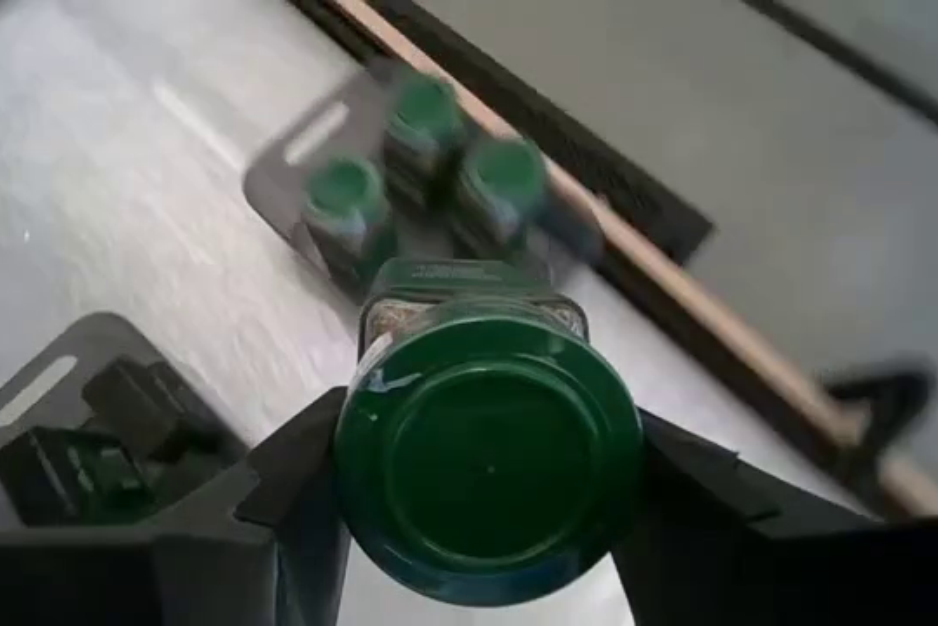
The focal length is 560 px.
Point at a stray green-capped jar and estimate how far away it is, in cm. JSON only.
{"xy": [348, 214], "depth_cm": 31.9}
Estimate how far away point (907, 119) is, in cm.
113.1
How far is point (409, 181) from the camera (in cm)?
39.2
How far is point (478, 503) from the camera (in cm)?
7.7
